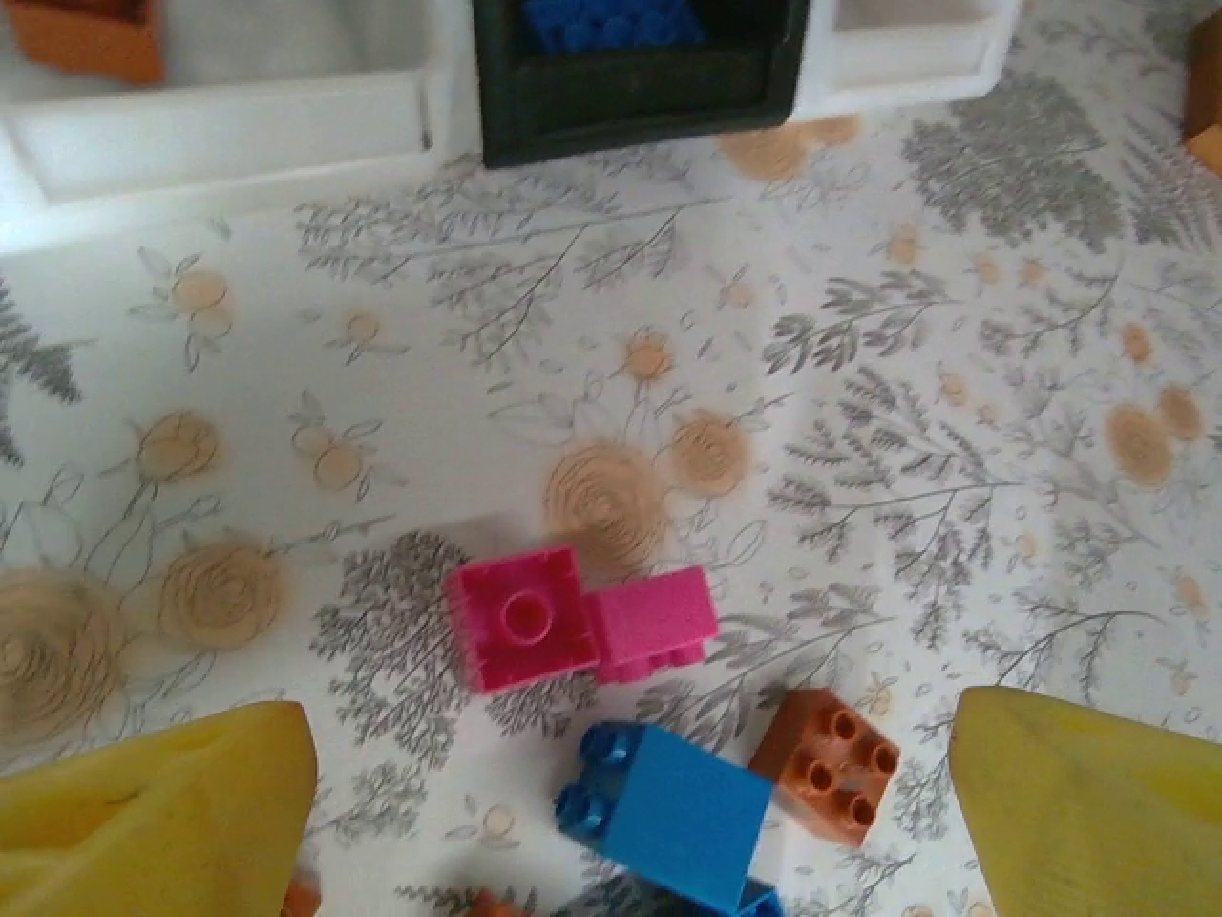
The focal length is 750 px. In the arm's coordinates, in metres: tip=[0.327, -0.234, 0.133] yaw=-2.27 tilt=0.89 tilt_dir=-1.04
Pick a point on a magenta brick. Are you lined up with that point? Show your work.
Magenta brick: at (655, 621)
Where the gripper would land if lowered vertically: (461, 740)
Gap right in the picture ≈ 0.041 m
Gap up in the picture ≈ 0.027 m
Picture right, in the arm's axes = (cos(yaw), sin(yaw)) = (cos(-2.27), sin(-2.27)) = (-0.644, -0.765)
Picture up, in the arm's axes = (-sin(yaw), cos(yaw)) = (0.765, -0.644)
Move = gap right · picture right + gap up · picture up = 0.041 · (-0.644, -0.765) + 0.027 · (0.765, -0.644) = (-0.006, -0.049) m
New position = tip + move = (0.327, -0.234) + (-0.006, -0.049) = (0.321, -0.283) m
Length of the move = √((-0.006)² + (-0.049)²) = 0.049 m
Lined up (within 0.02 m)? 0.049 ≥ 0.02, so no
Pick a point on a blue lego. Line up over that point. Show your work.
Blue lego: at (669, 810)
Where the gripper would land if lowered vertically: (461, 740)
Gap right in the picture ≈ 0.045 m
Gap up in the picture ≈ -0.017 m
Picture right, in the arm's axes = (cos(yaw), sin(yaw)) = (cos(-2.27), sin(-2.27)) = (-0.644, -0.765)
Picture up, in the arm's axes = (-sin(yaw), cos(yaw)) = (0.765, -0.644)
Move = gap right · picture right + gap up · picture up = 0.045 · (-0.644, -0.765) + (-0.017) · (0.765, -0.644) = (-0.042, -0.023) m
New position = tip + move = (0.327, -0.234) + (-0.042, -0.023) = (0.285, -0.257) m
Length of the move = √((-0.042)² + (-0.023)²) = 0.048 m
Lined up before moving (within 0.02 m)? 0.048 ≥ 0.02, so no
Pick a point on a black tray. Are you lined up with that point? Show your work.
Black tray: at (575, 104)
Where the gripper would land if lowered vertically: (461, 740)
Gap right in the picture ≈ 0.013 m
Gap up in the picture ≈ 0.174 m
Picture right, in the arm's axes = (cos(yaw), sin(yaw)) = (cos(-2.27), sin(-2.27)) = (-0.644, -0.765)
Picture up, in the arm's axes = (-sin(yaw), cos(yaw)) = (0.765, -0.644)
Move = gap right · picture right + gap up · picture up = 0.013 · (-0.644, -0.765) + 0.174 · (0.765, -0.644) = (0.125, -0.122) m
New position = tip + move = (0.327, -0.234) + (0.125, -0.122) = (0.452, -0.356) m
Length of the move = √(0.125² + (-0.122)²) = 0.175 m
Lined up (within 0.02 m)? 0.175 ≥ 0.02, so no
